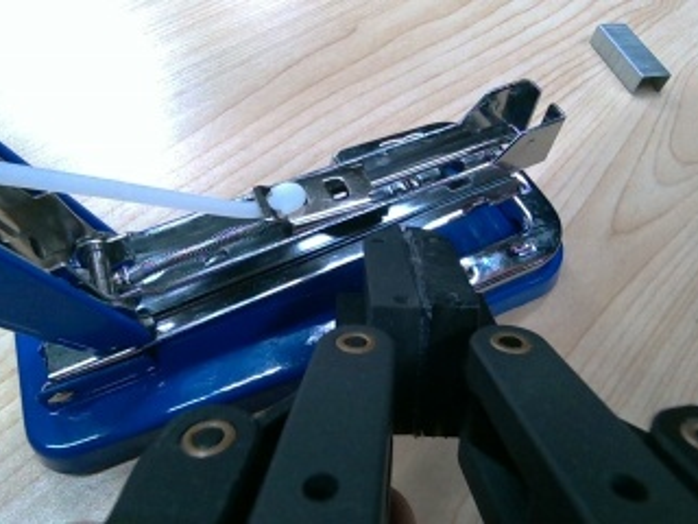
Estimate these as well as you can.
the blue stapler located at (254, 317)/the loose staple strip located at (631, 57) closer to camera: The blue stapler
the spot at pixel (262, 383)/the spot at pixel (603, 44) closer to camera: The spot at pixel (262, 383)
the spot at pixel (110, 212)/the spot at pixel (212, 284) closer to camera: The spot at pixel (212, 284)
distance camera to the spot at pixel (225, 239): 0.096 meters
